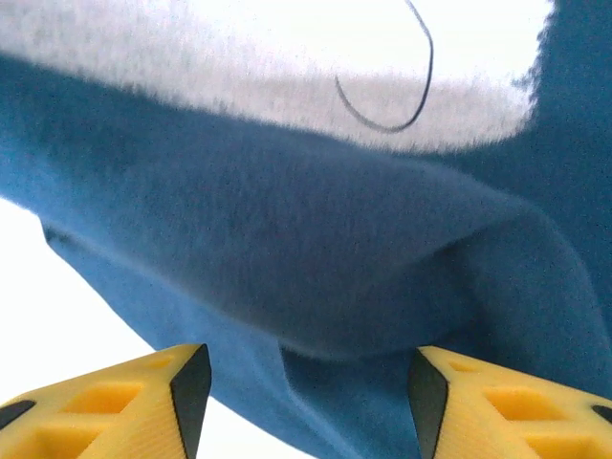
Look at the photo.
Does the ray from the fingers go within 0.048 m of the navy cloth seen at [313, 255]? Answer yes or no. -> yes
